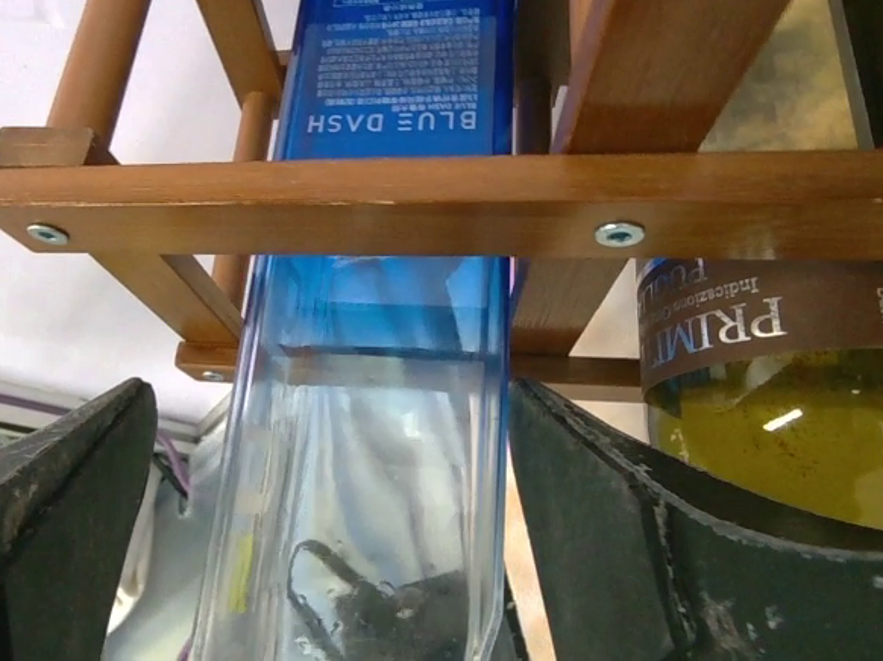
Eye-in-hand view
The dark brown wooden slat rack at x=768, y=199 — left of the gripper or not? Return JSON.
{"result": false}
